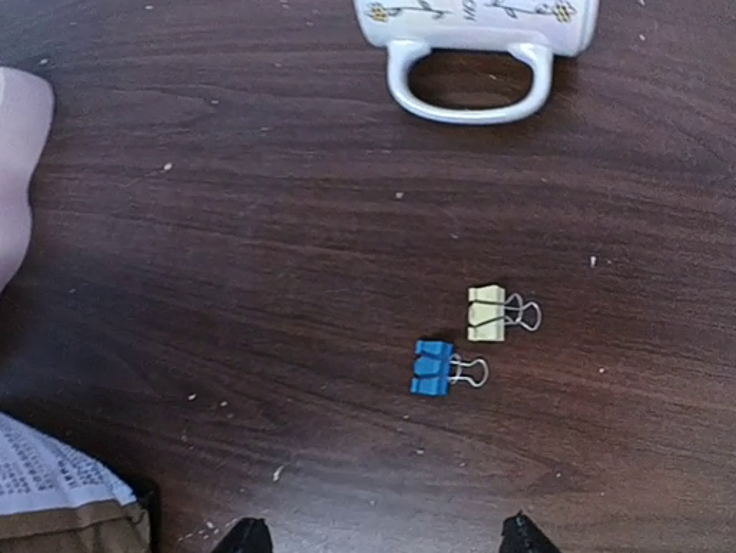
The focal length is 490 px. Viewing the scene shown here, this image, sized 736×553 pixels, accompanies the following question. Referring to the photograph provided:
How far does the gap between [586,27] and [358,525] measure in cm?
27.0

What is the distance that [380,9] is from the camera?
217 millimetres

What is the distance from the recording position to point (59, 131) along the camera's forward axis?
345 mm

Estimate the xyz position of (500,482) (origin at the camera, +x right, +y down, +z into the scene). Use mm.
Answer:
(63, 98, 213)

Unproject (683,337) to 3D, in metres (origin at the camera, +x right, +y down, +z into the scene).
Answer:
(0.157, 0.030, 0.205)

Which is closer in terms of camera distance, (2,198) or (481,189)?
(481,189)

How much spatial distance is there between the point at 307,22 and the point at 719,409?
341 mm

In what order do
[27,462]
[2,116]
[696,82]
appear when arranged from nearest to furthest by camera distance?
[27,462]
[696,82]
[2,116]

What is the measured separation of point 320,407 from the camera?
242 mm

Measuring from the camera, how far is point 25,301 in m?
0.314

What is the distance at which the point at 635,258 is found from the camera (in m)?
0.219

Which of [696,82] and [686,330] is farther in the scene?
[696,82]

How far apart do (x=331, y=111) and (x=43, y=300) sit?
251mm

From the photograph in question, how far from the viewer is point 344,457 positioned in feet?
0.766

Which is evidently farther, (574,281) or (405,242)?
(405,242)

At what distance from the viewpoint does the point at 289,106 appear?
28.6cm

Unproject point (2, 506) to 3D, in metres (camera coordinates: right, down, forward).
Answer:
(-0.169, 0.105, 0.162)

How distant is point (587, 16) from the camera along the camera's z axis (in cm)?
19.1

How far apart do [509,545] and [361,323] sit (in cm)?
17.1

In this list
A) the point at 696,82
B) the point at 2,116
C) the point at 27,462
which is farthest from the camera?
the point at 2,116

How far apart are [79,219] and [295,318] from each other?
0.194 m

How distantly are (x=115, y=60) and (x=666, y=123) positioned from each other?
0.409 metres

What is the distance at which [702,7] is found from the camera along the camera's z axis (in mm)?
236
